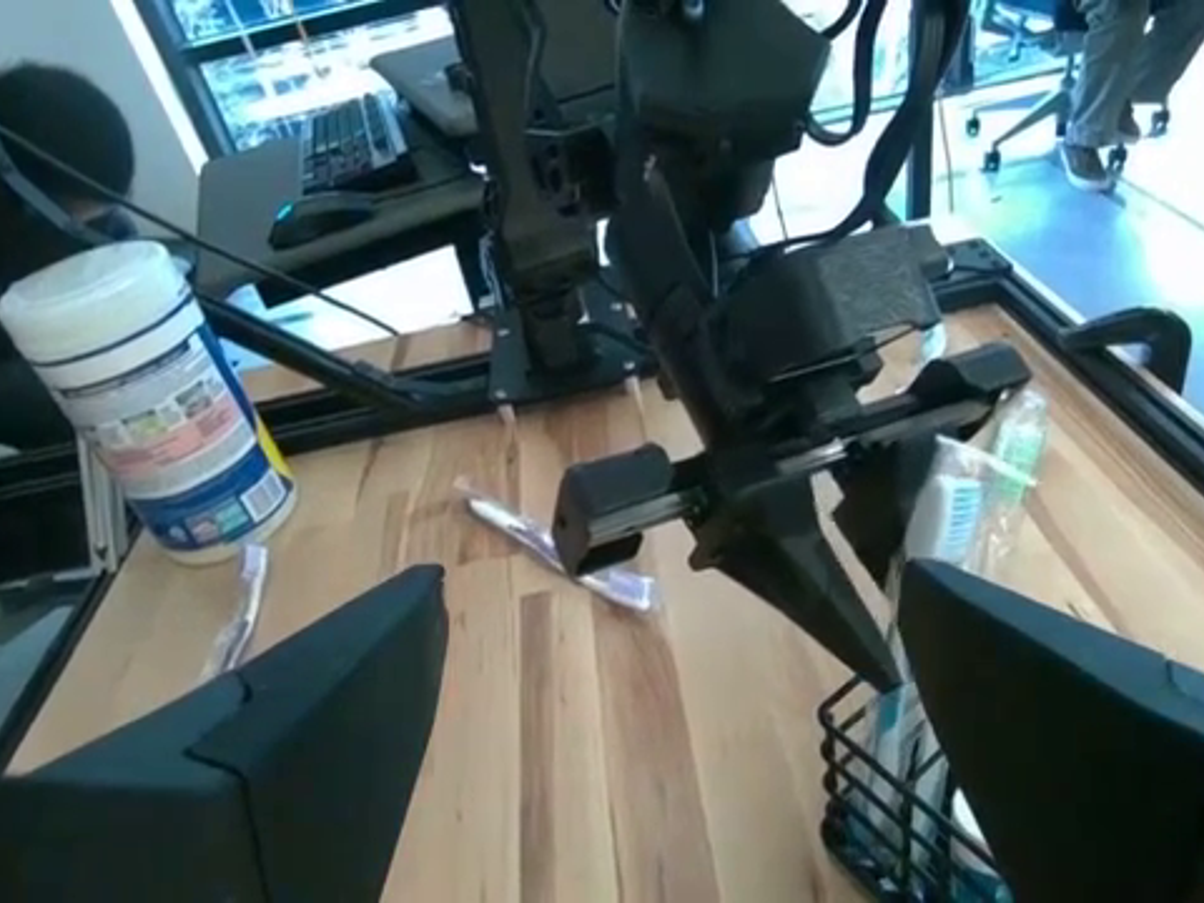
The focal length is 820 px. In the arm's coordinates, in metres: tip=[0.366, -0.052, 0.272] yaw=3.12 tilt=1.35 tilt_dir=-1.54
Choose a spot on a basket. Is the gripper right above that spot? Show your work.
Basket: at (891, 839)
Going straight down, the gripper lands: below the image
Offset right in the image ≈ 0.049 m
Offset up in the image ≈ 0.095 m
Image right, in the arm's axes = (cos(yaw), sin(yaw)) = (cos(3.12), sin(3.12)) = (-1.000, 0.022)
Image up, in the arm's axes = (-sin(yaw), cos(yaw)) = (-0.022, -1.000)
Move = offset right × image right + offset up × image up = 0.049 × (-1.000, 0.022) + 0.095 × (-0.022, -1.000) = (-0.051, -0.094) m
New position = tip + move = (0.366, -0.052) + (-0.051, -0.094) = (0.315, -0.146) m
Length of the move = √((-0.051)² + (-0.094)²) = 0.107 m
Lined up (within 0.02 m)? 0.107 ≥ 0.02, so no
